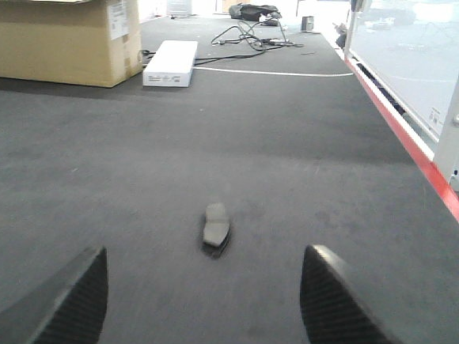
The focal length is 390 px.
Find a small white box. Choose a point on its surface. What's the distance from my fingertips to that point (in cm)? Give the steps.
Where the fingertips would meet: at (205, 275), depth ≈ 12.0 cm
Small white box: at (169, 69), depth ≈ 122.5 cm
Forward = object depth - fingertip depth = 122.5 - 12.0 = 110.5 cm
Right of the fingertips ≈ -11.2 cm
Down from the fingertips ≈ -37.1 cm
Straight-line distance = √(forward² + right² + down²) = √(110.5² + (-11.2)² + (-37.1)²) = 117.1 cm
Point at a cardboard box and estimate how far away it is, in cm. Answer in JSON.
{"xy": [62, 41], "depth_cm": 114.7}
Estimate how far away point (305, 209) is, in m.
0.59
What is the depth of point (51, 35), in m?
1.15
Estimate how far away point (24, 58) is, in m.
1.20
